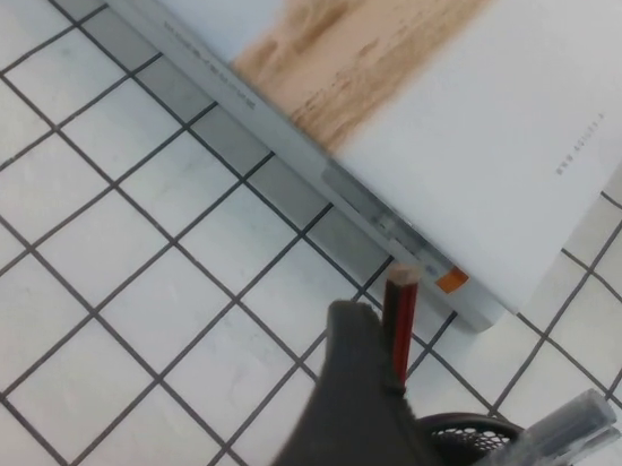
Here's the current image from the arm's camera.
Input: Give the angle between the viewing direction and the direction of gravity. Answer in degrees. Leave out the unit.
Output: 28
